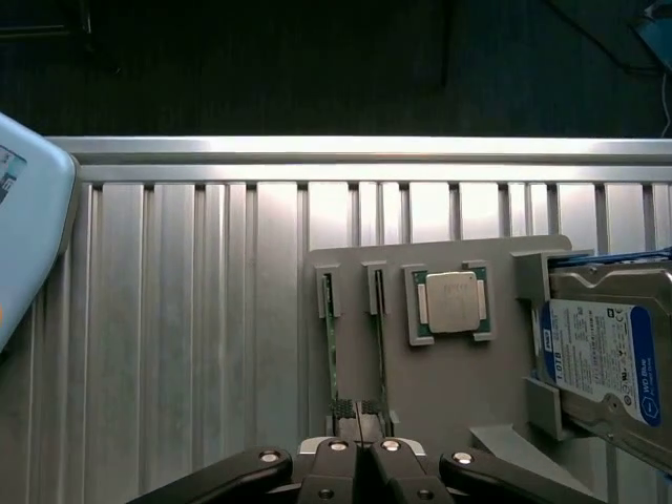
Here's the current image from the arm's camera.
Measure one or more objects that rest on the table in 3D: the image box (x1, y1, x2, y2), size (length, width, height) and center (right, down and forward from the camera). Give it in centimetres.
gray plastic holder: [524, 377, 567, 441]; [3.4, 0.8, 4.0]; [14.7, 11.0, 29.3] cm

